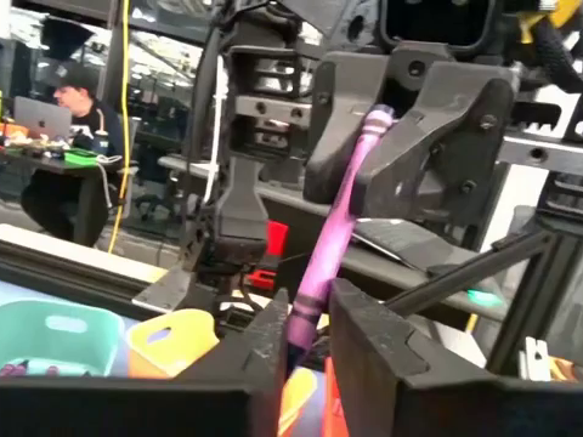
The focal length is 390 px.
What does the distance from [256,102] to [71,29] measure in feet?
10.419

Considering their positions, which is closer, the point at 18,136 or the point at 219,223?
the point at 219,223

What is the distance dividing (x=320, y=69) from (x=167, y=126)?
309.0cm

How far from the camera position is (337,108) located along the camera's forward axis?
0.476ft

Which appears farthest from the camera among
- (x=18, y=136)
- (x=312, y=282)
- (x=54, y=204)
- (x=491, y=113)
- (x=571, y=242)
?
(x=54, y=204)

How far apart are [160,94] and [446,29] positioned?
10.297 ft

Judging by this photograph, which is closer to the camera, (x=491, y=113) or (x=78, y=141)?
(x=491, y=113)

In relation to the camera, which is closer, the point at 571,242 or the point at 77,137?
the point at 571,242

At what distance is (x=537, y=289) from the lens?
43.4cm

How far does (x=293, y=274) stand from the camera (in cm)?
80.2

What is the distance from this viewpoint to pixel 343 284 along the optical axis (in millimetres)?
96

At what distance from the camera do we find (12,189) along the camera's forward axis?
301.8cm

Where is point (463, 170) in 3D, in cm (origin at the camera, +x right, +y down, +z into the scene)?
(6.3, -1.8, 15.0)

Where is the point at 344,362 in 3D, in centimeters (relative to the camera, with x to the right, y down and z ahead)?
(1.1, 3.1, 8.6)

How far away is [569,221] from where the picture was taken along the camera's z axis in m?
0.163

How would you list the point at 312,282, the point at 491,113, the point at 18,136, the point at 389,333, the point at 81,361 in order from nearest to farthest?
the point at 389,333 < the point at 312,282 < the point at 491,113 < the point at 81,361 < the point at 18,136

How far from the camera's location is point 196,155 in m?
0.925

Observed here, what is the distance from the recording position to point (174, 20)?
2.917 m

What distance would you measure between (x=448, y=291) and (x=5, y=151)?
187.9 centimetres

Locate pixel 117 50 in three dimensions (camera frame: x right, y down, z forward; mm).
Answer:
(-1161, -1118, 2543)

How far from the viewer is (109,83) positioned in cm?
232.9

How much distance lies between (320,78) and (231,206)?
11.48 inches

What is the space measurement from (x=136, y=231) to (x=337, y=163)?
306.4 cm
